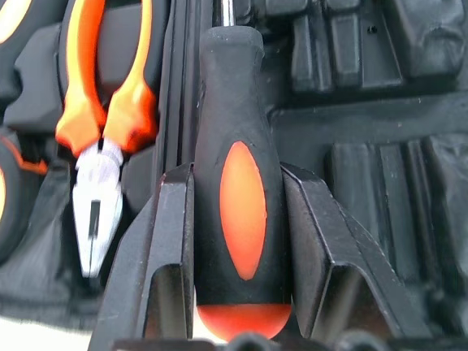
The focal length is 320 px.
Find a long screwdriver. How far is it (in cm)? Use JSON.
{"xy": [241, 171], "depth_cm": 7.7}
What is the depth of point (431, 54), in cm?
10.5
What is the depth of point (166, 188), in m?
0.075
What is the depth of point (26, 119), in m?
0.142
